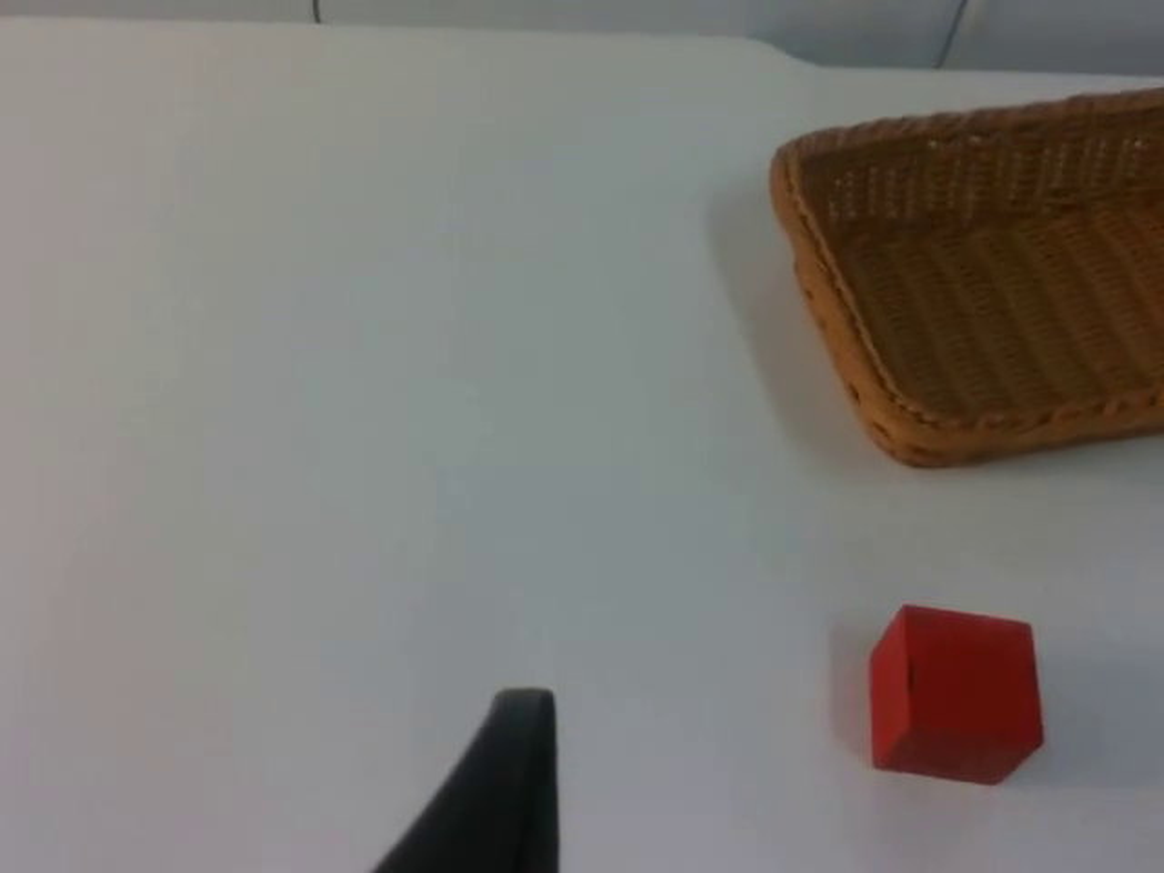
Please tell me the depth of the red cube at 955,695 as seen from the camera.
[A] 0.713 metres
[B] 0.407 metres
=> [B] 0.407 metres
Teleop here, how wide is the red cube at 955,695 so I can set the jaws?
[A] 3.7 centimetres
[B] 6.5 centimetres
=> [B] 6.5 centimetres
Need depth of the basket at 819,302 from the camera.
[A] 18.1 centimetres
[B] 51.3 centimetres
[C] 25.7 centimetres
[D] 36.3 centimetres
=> [B] 51.3 centimetres
